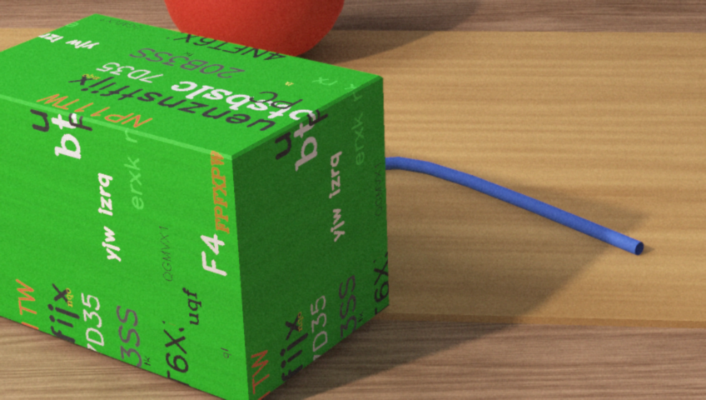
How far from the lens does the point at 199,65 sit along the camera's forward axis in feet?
1.594

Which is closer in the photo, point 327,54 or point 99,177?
point 99,177

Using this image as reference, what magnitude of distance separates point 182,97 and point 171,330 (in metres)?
0.067

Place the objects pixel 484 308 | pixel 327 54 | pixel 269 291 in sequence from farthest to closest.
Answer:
1. pixel 327 54
2. pixel 484 308
3. pixel 269 291

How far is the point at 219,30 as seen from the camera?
2.216ft

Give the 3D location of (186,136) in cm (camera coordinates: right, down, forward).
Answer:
(-4.5, -1.7, 43.6)

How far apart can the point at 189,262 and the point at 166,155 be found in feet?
0.104

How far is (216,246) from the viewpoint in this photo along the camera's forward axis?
43.8cm

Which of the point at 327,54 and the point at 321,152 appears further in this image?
the point at 327,54

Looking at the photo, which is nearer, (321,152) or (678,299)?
(321,152)

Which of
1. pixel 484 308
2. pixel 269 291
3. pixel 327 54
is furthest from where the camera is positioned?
pixel 327 54

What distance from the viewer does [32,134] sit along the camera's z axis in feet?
1.530

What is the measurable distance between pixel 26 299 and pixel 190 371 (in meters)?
0.066

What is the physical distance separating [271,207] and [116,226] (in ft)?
0.160

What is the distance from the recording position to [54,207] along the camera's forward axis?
47.3 cm

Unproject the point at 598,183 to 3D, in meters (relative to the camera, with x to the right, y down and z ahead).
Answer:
(0.089, -0.006, 0.585)

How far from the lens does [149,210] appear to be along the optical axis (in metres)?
0.448

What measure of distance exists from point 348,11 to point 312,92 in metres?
0.324

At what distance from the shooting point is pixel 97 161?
45.4 cm

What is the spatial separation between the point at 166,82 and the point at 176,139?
4.4cm

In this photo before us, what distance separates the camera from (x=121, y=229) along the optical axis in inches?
18.05

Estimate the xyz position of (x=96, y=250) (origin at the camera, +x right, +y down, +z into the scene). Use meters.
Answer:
(-0.075, 0.015, 0.469)

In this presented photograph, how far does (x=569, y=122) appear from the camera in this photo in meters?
0.639
